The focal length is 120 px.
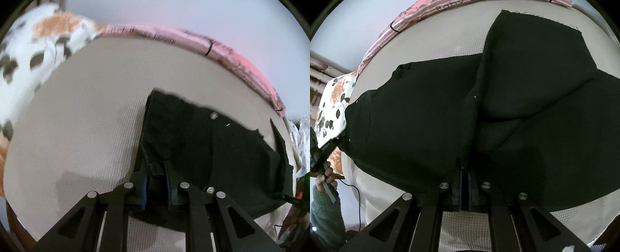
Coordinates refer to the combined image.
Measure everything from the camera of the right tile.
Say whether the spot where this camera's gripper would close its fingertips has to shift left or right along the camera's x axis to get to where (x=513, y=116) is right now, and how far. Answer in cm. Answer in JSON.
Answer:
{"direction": "right", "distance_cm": 4.8}

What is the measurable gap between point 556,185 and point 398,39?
1.875ft

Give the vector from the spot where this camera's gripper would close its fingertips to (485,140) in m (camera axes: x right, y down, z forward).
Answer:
(0.020, -0.028, -0.014)

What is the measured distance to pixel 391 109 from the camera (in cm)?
17.2

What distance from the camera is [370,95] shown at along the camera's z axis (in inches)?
8.54

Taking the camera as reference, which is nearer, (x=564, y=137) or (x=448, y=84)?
(x=564, y=137)

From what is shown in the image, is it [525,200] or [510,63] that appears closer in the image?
[525,200]

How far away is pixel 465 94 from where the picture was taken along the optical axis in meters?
0.136

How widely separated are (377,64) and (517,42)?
1.516 feet

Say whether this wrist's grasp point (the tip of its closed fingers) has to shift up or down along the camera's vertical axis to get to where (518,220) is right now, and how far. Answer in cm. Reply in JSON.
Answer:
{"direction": "down", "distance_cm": 2.1}

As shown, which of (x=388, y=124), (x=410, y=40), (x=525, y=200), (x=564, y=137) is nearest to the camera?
(x=525, y=200)

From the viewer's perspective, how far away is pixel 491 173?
0.359 feet

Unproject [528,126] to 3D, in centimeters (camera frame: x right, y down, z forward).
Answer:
(6.5, -0.5, 10.9)

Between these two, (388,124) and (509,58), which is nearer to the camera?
(509,58)

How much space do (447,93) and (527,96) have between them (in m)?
0.094

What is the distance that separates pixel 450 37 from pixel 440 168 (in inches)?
9.38

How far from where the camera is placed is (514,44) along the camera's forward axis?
0.119 meters

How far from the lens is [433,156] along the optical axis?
0.132m

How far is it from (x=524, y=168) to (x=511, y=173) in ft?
0.043

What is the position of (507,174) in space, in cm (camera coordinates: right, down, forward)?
(4.2, 4.1, 10.5)

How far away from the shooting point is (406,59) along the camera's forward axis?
0.719 feet

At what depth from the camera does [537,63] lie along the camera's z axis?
106 mm

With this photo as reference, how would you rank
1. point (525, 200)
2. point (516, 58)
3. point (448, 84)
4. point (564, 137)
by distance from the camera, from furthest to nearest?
point (448, 84)
point (516, 58)
point (564, 137)
point (525, 200)

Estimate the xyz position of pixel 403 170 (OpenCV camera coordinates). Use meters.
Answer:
(-0.081, 0.052, 0.141)

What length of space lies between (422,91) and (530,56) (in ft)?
0.507

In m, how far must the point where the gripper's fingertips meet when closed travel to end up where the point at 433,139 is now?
0.047

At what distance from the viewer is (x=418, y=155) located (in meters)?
0.138
